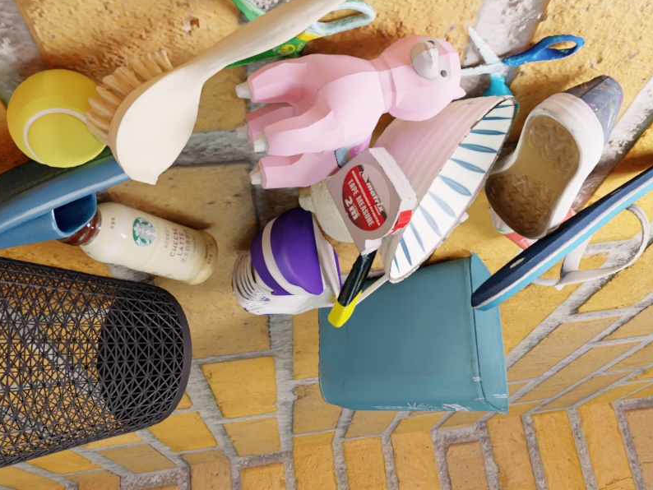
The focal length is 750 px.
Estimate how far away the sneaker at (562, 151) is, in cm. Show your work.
Edges: (608, 75), (504, 234)
Real span across the line of sight ≈ 17.4 cm
Span in the image = √((608 − 504)² + (234 − 75)²) = 190 px
Depth = focal length × real span / span in the image = 750 × 17.4 / 190 = 68.7 cm
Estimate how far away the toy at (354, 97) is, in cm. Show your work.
Edges: (241, 131), (463, 88)
Real span across the line of sight ≈ 16.1 cm
Span in the image = √((463 − 241)² + (131 − 88)²) = 226 px
Depth = focal length × real span / span in the image = 750 × 16.1 / 226 = 53.4 cm
